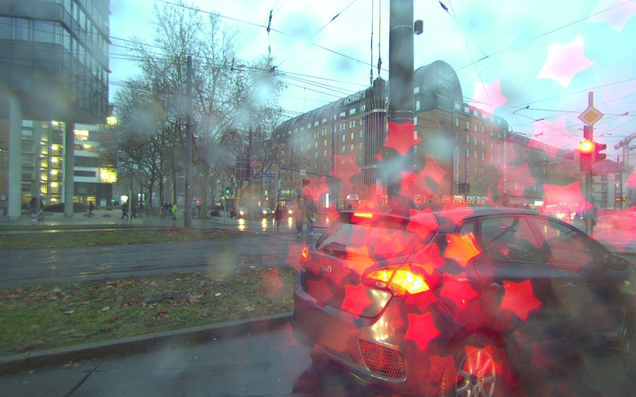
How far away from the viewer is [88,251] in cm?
1103

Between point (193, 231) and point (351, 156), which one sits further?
point (193, 231)

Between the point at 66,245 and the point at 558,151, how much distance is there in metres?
16.1

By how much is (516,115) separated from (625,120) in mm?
2572

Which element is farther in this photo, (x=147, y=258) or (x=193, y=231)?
(x=193, y=231)

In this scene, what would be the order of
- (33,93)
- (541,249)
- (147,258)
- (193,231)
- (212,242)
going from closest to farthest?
(541,249), (147,258), (212,242), (193,231), (33,93)

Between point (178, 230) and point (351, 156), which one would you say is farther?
point (178, 230)

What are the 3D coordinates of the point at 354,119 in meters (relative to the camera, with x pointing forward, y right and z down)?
(6.24, 0.63, -1.32)

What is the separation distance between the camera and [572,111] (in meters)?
10.4

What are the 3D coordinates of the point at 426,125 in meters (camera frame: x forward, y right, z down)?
(68.61, 20.46, -13.36)

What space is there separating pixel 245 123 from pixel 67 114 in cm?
1788

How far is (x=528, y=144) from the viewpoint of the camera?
11042 mm

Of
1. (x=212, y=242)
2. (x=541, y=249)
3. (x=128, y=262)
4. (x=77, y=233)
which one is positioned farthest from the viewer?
(x=77, y=233)

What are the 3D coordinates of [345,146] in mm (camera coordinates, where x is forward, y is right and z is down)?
(6199, 464, -869)

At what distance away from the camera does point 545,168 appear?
10.8m

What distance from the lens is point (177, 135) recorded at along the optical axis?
36.4 metres

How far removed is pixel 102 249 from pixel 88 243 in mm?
1989

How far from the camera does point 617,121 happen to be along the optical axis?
387 inches

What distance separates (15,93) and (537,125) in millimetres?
35811

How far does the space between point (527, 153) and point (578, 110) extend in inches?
65.1

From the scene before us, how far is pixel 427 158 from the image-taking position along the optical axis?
68.3 meters

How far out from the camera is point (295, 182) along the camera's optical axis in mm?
21366

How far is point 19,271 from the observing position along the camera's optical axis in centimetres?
790
